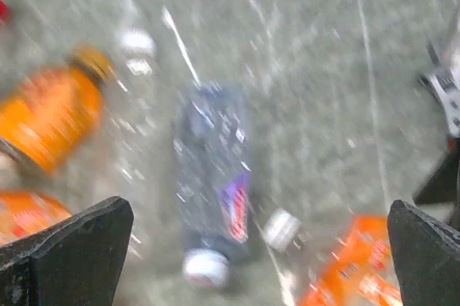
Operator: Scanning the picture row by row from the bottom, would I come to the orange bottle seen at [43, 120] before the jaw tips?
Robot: No.
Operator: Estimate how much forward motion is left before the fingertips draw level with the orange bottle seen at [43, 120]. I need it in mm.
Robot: Looks like 156 millimeters.
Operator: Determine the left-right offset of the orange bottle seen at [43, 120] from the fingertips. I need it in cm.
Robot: 17.6 centimeters to the left, roughly.
